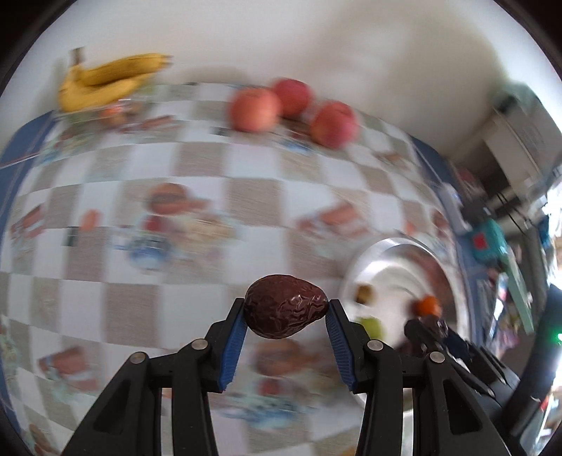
Q: Give the depth of the spot at pixel (x=394, y=296) relative to the camera.
A: Approx. 252 millimetres.
Q: distance from the spot at pixel (x=394, y=296) to the spot at pixel (x=135, y=235)?
A: Approx. 315 millimetres.
Q: distance camera the spot at pixel (x=158, y=235)
A: Approx. 191 millimetres.
Q: The spot at pixel (x=135, y=235) and the spot at pixel (x=384, y=289): how much farther off is the second one?
A: Approx. 67 millimetres.
